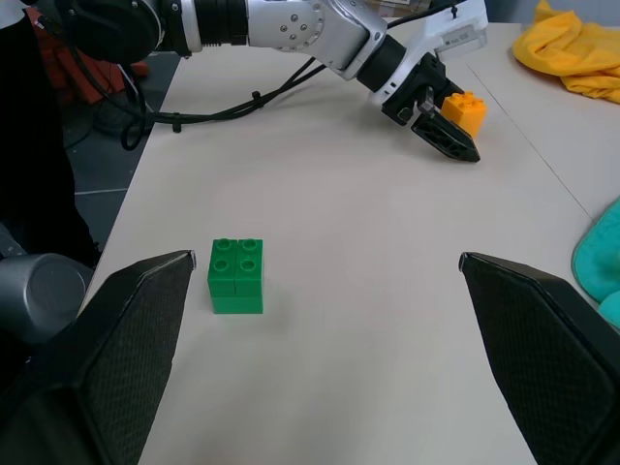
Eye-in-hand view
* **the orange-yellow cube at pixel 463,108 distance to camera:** 14.1 inches.
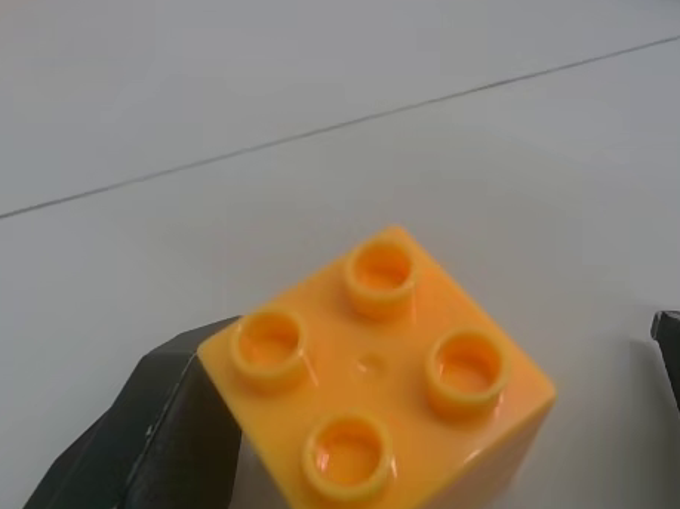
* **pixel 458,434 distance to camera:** 2.7 inches.
